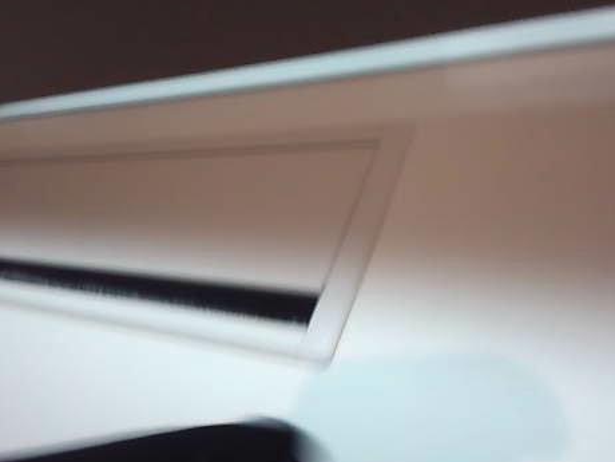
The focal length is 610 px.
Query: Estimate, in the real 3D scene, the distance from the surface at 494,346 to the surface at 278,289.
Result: ~3.9 inches
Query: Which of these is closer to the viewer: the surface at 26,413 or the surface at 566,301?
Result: the surface at 566,301
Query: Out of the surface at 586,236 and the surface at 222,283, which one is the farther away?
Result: the surface at 222,283
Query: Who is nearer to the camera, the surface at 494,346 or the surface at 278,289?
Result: the surface at 494,346
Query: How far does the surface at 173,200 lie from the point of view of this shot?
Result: ~13.7 inches
